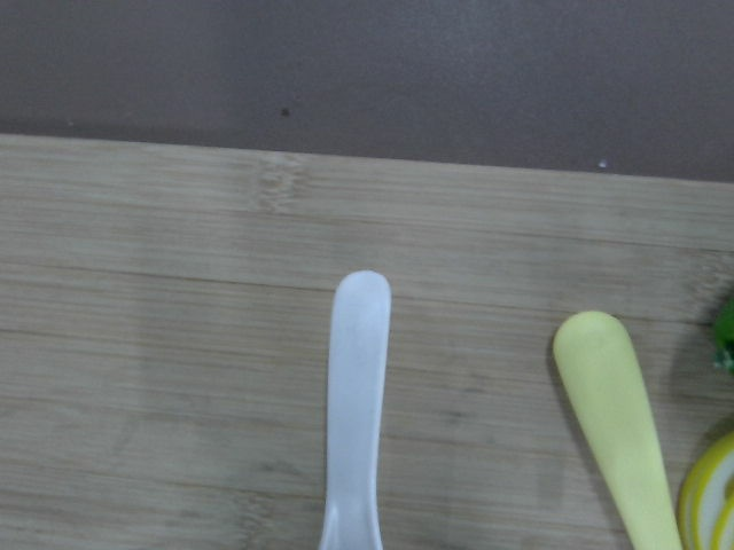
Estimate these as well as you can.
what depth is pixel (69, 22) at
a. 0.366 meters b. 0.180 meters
b.
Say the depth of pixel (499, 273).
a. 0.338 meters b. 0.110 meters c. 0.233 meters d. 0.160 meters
d.
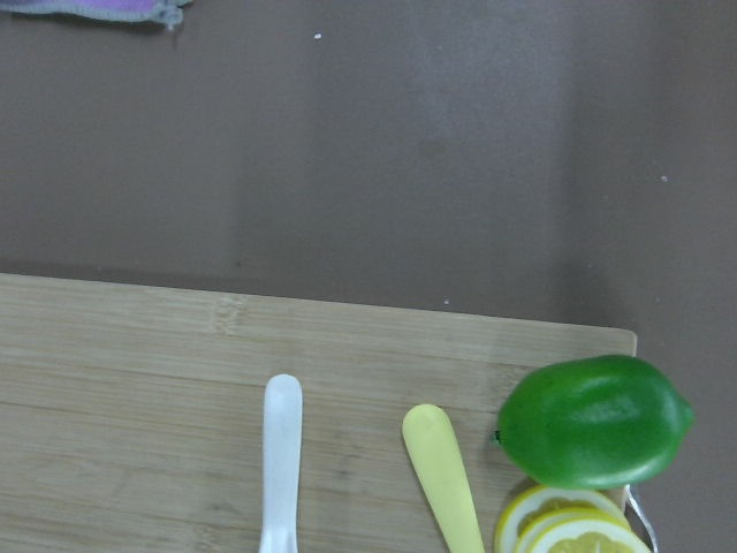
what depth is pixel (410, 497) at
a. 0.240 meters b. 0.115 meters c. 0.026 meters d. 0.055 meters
a.
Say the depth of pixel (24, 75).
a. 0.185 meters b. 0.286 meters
b.
